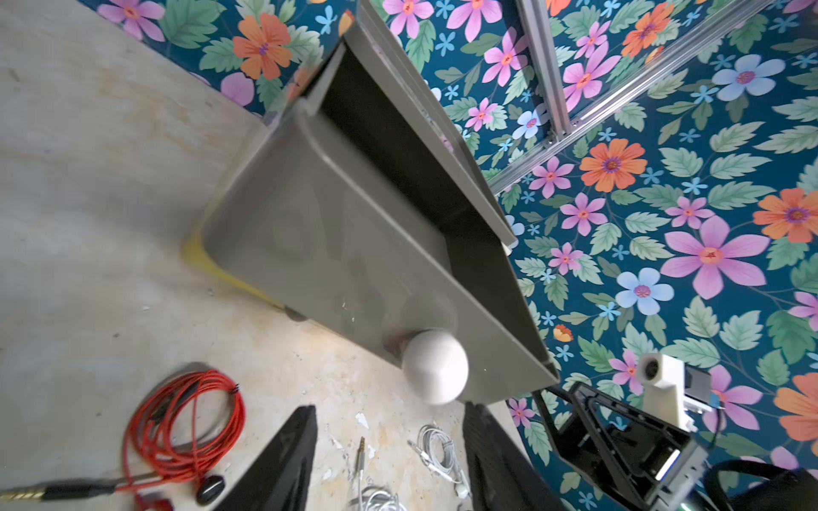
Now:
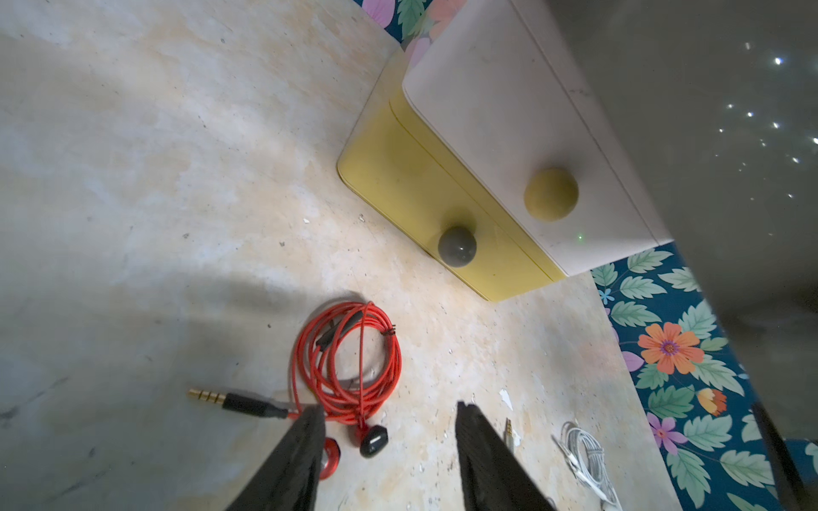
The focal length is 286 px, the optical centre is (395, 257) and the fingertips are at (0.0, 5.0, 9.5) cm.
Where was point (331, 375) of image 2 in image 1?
[166, 443]
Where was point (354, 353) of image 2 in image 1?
[195, 417]
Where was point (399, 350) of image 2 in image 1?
[244, 405]
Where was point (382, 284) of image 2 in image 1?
[231, 348]
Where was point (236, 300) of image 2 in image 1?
[60, 399]
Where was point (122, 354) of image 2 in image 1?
out of view
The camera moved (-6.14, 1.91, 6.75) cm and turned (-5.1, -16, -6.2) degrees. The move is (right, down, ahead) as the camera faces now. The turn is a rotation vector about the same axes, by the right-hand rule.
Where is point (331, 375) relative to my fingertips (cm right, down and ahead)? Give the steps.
Same point in image 1: (166, 443)
Lens distortion: small
Corrected for the turn = (166, 443) rotated by (5.1, 16, 6.2) degrees = (269, 367)
Shift in x = 269 - 331 = -62 px
Pixels from centre = 269 - 395 = -126 px
Depth = (focal length * move right - pixels from centre * move ahead) / shift = (286 * (-6.14) - (-126) * 6.75) / (-62) = (-1756.04 - (-850.5)) / (-62) = -905.54 / (-62) = 14.6 cm
Right of the camera ~ -3.3 cm
Down from the camera ~ 5.7 cm
Offset = (right, down, depth) - fingertips = (-3.3, 5.7, 14.6) - (0.0, 5.0, 9.5) = (-3.3, 0.7, 5.1) cm
Between the fingers? no
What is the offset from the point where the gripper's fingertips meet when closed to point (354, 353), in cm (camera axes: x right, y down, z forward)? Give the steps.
Same point in image 1: (195, 417)
Lens distortion: small
Corrected for the turn = (195, 417) rotated by (5.1, 16, 6.2) degrees = (290, 352)
Shift in x = 290 - 354 = -64 px
Pixels from centre = 290 - 395 = -105 px
Depth = (focal length * move right - pixels from centre * move ahead) / shift = (286 * (-6.14) - (-105) * 6.75) / (-64) = (-1756.04 - (-708.75)) / (-64) = -1047.29 / (-64) = 16.4 cm
Right of the camera ~ -2.3 cm
Down from the camera ~ 5.1 cm
Offset = (right, down, depth) - fingertips = (-2.3, 5.1, 16.4) - (0.0, 5.0, 9.5) = (-2.3, 0.1, 6.9) cm
Between the fingers? no
